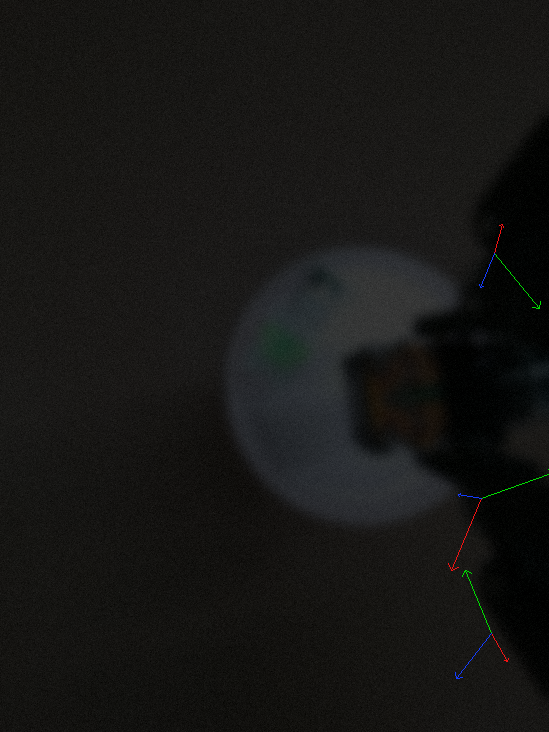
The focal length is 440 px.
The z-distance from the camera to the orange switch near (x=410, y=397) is 13.9 centimeters.
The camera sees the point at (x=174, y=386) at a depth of 30.8 centimeters.
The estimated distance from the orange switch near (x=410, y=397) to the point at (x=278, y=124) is 26.6 centimeters.
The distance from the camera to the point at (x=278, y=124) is 32.4 centimeters.
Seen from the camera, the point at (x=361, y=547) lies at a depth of 30.6 centimeters.
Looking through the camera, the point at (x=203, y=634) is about 29.7 centimeters away.
